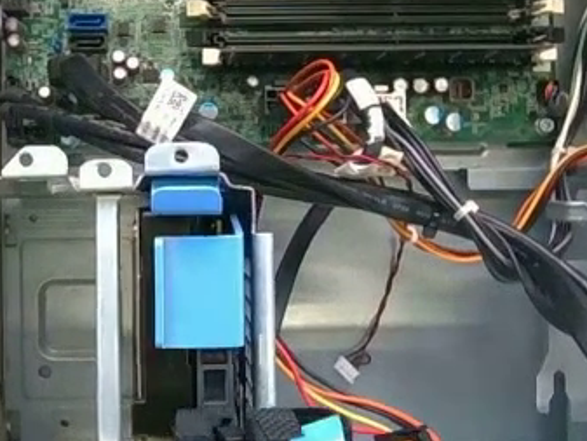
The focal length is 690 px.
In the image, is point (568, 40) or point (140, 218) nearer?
point (140, 218)

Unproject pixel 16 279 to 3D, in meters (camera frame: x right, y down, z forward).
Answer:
(-0.125, 0.027, 0.300)

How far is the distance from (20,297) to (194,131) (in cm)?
13.3

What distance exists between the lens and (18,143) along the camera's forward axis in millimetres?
281

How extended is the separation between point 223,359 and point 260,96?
0.520 feet

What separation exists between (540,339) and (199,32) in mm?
211

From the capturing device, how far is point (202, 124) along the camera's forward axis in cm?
22.8

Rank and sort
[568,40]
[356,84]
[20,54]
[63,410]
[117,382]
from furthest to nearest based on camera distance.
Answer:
[568,40] > [63,410] > [20,54] > [356,84] > [117,382]

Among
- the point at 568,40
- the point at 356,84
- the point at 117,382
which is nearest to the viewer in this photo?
the point at 117,382

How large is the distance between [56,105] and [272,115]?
0.303 ft

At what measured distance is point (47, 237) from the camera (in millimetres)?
302

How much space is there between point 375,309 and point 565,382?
83mm

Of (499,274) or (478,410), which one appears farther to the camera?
(478,410)

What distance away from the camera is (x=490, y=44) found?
0.311 meters

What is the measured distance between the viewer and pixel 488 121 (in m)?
0.320

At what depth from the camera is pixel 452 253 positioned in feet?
1.039

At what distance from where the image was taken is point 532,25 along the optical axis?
1.020 feet

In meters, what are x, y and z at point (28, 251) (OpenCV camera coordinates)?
(-0.119, 0.015, 0.300)

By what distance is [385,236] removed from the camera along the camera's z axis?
33.1cm

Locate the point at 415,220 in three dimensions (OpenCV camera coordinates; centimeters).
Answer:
(4.4, 0.0, 26.8)

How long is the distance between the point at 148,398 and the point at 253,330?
0.098ft

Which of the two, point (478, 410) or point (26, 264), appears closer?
point (26, 264)

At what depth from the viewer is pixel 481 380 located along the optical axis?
0.341m
